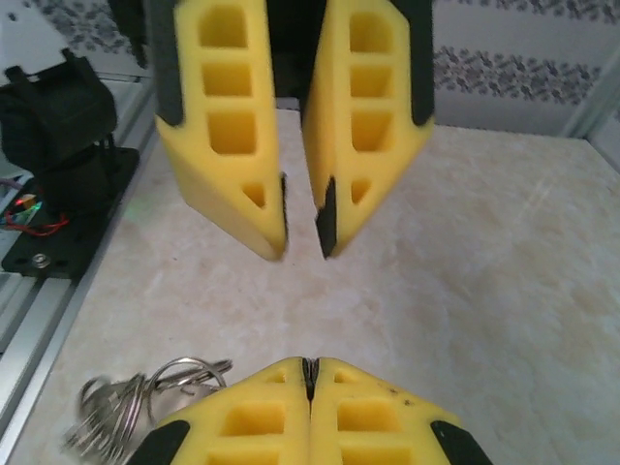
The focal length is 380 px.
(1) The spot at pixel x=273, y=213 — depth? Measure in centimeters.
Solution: It's roughly 8.6 cm from the lens.
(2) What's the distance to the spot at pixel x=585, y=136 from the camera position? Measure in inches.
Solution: Looks like 27.7 in.
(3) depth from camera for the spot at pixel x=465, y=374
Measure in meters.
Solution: 0.328 m or so.
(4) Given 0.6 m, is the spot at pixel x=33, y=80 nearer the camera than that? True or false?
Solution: true
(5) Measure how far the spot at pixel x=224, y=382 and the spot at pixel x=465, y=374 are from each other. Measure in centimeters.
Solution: About 20.4 cm, straight-line.
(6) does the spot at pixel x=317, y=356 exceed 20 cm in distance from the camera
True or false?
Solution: true
